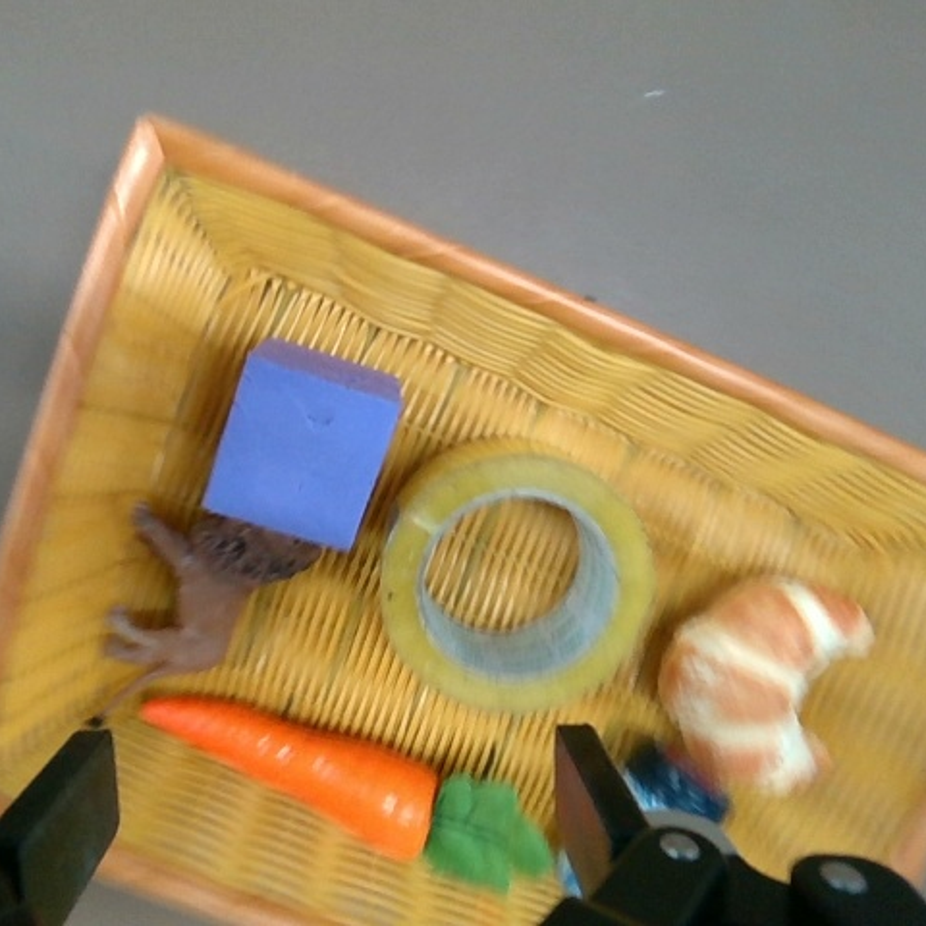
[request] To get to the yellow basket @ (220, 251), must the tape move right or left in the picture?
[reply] Left.
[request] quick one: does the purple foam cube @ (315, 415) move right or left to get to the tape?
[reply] Right.
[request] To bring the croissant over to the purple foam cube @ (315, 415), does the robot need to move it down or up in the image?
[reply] Up.
